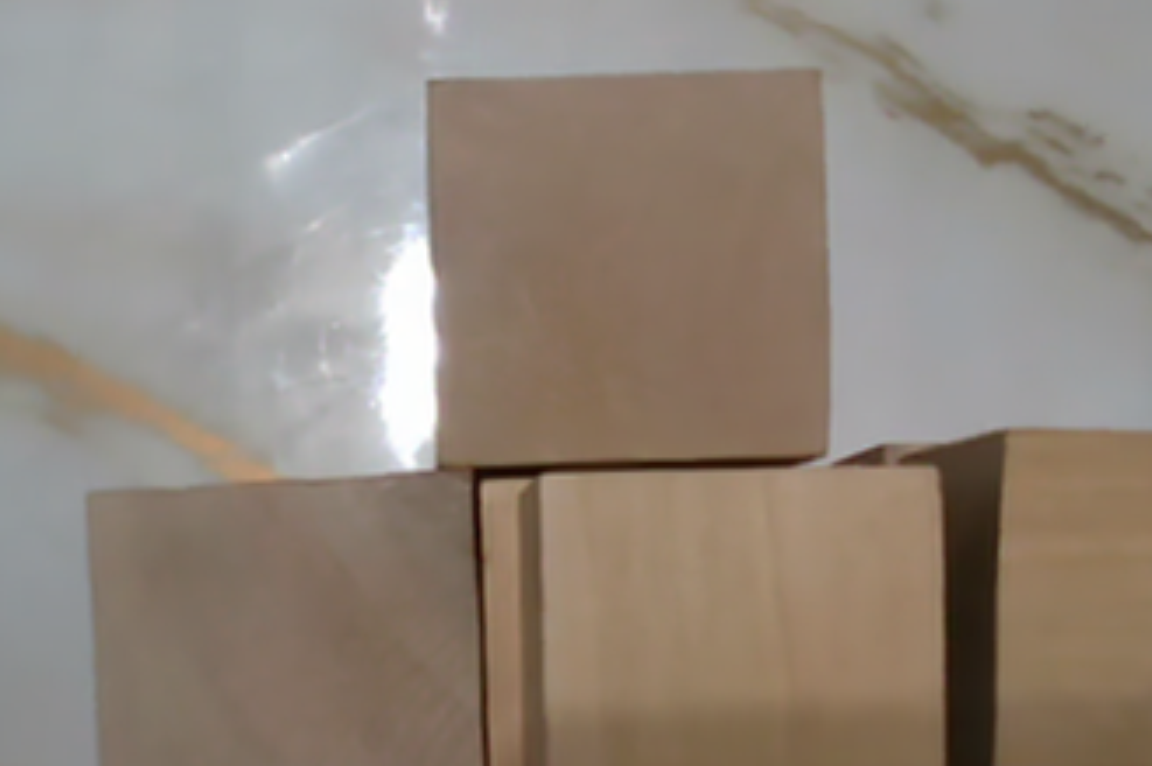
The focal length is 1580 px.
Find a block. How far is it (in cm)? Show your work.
Position in the image: (628, 190)
Opposite edges: (436, 275), (825, 264)
Span in the image = √((825 - 436)² + (275 - 264)²) = 389 px
Real span ≈ 5.7 cm
Distance from the camera = focal length × real span / span in the image = 1580 × 5.7 / 389 = 23.2 cm
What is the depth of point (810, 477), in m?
0.19
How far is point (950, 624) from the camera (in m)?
0.20
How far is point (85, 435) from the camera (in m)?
0.30
